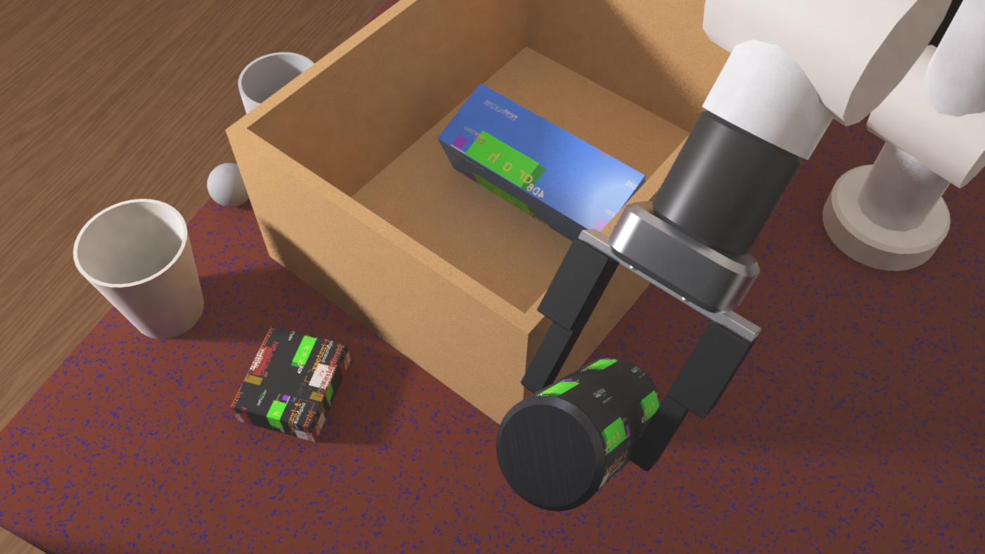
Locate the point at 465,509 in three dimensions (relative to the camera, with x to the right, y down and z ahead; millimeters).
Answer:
(-21, 184, 682)

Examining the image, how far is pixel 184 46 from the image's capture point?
7.485 ft

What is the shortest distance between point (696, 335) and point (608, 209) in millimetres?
138

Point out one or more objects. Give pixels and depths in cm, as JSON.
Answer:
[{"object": "can", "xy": [575, 433], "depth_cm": 46.9}]

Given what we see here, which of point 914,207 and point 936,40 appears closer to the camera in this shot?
point 914,207

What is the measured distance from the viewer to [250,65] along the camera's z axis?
833mm

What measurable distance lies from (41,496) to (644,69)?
67.9 cm

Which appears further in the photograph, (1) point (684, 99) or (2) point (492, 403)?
(1) point (684, 99)

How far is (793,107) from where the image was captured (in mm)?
435

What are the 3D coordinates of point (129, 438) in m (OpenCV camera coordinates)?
(-0.301, 0.134, 0.714)

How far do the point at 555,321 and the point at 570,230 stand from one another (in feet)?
0.963

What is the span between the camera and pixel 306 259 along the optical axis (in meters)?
0.761

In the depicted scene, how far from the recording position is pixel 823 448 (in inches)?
28.06

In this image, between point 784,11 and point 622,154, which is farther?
point 622,154

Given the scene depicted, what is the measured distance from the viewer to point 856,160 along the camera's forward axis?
0.896 m

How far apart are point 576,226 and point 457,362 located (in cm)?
17.7

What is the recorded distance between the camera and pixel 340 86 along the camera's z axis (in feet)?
2.460

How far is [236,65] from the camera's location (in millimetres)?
2240
